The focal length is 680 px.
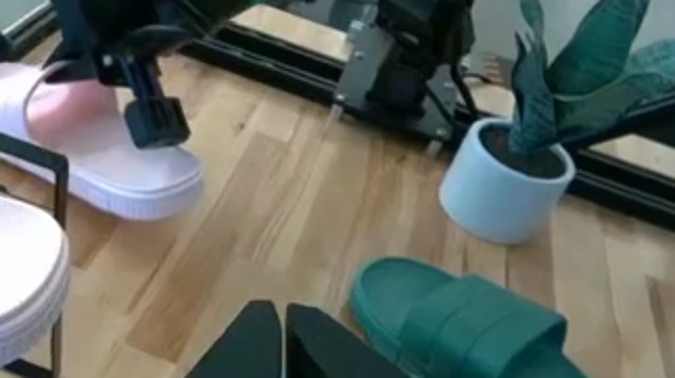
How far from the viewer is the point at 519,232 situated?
64.4 cm

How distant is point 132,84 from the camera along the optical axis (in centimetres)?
46.5

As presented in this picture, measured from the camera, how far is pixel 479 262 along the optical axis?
2.035ft

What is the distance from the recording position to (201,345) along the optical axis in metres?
0.455

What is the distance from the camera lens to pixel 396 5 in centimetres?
66.4

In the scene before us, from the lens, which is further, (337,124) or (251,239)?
(337,124)

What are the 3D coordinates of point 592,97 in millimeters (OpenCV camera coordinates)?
(197, -72, 574)

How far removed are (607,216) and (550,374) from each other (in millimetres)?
319

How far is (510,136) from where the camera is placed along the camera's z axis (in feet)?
2.105

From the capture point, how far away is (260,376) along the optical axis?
0.075m

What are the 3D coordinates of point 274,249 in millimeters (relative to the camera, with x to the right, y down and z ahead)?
(-52, 49, 550)

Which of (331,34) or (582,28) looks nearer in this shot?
(582,28)

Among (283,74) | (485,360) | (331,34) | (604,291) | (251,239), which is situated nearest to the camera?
(485,360)

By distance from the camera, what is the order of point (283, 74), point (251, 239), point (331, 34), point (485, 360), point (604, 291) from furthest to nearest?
point (331, 34) > point (283, 74) > point (604, 291) > point (251, 239) > point (485, 360)

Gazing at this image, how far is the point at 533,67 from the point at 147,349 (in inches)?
15.24

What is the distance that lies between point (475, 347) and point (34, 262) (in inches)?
12.00

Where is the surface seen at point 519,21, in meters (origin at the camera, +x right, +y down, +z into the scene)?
(0.148, -0.139, 0.600)

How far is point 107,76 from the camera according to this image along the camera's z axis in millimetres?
469

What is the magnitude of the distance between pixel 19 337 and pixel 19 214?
6.5cm

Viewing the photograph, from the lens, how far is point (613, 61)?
56.6 cm

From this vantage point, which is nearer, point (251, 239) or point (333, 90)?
point (251, 239)

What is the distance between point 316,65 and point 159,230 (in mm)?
329

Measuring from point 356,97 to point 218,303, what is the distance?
1.058 ft
